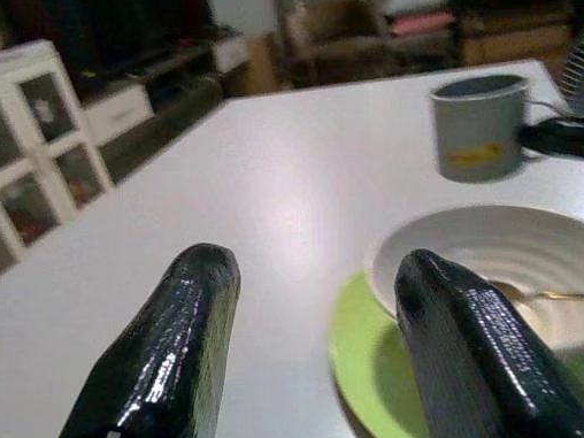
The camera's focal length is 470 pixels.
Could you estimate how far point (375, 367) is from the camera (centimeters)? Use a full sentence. The estimated depth of point (375, 367) from the camera is 30.0 centimeters.
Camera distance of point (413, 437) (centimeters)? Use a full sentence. From the lens, point (413, 437) is about 25.6 centimeters away.
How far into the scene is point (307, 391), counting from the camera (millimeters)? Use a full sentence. Seen from the camera, point (307, 391) lies at a depth of 292 millimeters.
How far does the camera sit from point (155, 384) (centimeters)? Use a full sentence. The estimated depth of point (155, 384) from the camera is 5.9 centimeters.
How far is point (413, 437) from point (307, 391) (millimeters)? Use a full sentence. The distance from point (413, 437) to point (307, 391) is 68 millimeters.
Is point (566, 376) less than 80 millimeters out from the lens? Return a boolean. True
